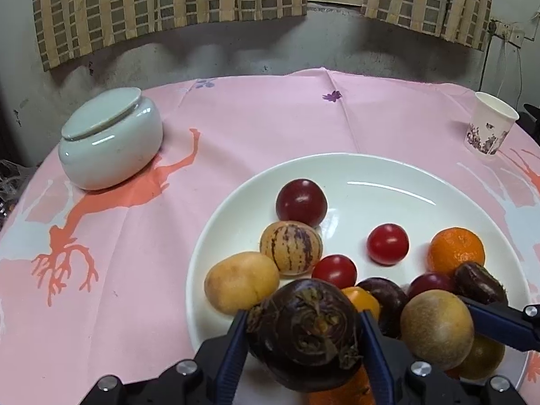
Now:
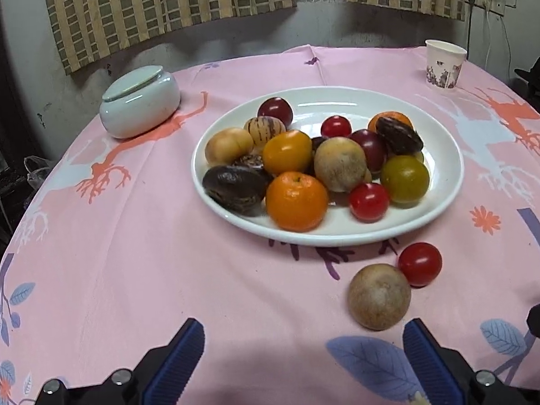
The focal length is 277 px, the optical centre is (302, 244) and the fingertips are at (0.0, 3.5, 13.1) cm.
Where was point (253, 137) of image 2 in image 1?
[280, 265]
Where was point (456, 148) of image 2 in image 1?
[521, 273]
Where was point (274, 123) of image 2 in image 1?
[310, 241]
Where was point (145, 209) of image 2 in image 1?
[122, 347]
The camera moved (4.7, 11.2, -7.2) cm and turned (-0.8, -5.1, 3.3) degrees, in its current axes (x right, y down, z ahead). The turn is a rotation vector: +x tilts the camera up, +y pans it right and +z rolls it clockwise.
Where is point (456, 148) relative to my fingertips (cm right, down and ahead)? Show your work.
In image 1: (521, 273)
Lens distortion: too large to triangulate
Depth by eye ≈ 22.3 cm
Right of the camera ≈ 14.7 cm
Down from the camera ≈ -9.2 cm
Offset = (right, down, depth) − fingertips = (14.7, -9.2, 22.3) − (0.0, 3.5, 13.1) = (14.7, -12.7, 9.2) cm
Would closing now pinch that exact spot? no
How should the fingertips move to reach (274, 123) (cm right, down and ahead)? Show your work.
In image 1: (310, 241)
Lens distortion: too large to triangulate
Depth by eye ≈ 24.6 cm
Right of the camera ≈ -2.7 cm
Down from the camera ≈ -11.6 cm
Offset = (right, down, depth) − fingertips = (-2.7, -11.6, 24.6) − (0.0, 3.5, 13.1) = (-2.7, -15.1, 11.5) cm
Would closing now pinch that exact spot? no
